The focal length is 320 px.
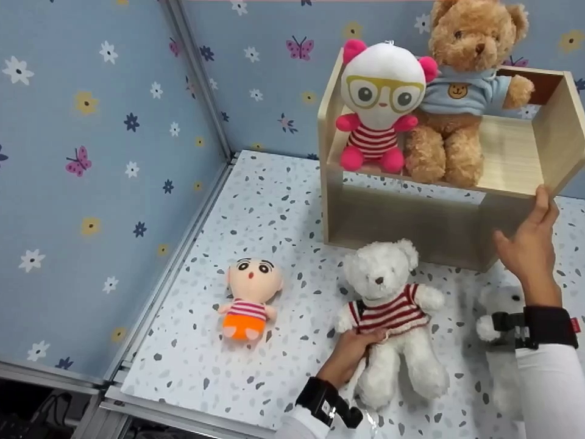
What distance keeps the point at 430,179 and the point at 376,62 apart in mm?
198

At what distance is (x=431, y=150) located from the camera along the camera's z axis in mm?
493

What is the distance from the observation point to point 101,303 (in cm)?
72.0

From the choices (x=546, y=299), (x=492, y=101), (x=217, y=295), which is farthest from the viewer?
(x=217, y=295)

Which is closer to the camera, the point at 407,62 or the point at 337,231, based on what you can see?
the point at 407,62

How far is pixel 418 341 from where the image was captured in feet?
1.88

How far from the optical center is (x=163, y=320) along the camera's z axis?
0.77 meters

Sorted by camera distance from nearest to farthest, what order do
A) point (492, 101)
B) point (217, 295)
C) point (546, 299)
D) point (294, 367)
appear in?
point (546, 299) → point (492, 101) → point (294, 367) → point (217, 295)

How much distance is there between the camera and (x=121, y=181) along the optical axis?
715mm

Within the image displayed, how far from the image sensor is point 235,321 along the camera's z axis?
0.68 m

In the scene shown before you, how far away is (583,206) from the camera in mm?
799

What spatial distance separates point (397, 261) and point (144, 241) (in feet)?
1.93

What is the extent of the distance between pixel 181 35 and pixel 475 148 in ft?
2.25

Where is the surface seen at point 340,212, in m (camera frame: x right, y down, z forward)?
(0.130, -0.019, 0.867)

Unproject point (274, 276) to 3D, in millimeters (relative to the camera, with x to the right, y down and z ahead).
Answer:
(-39, 126, 721)

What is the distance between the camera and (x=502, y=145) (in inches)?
22.09

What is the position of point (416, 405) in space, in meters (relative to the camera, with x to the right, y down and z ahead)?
(0.240, 0.363, 0.596)

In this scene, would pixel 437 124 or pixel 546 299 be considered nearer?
pixel 546 299

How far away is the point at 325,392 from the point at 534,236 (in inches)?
17.17

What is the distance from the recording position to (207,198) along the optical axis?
100.3 centimetres

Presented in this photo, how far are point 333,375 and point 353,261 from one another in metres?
0.21

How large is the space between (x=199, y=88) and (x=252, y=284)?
0.54m

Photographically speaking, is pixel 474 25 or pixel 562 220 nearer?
pixel 474 25
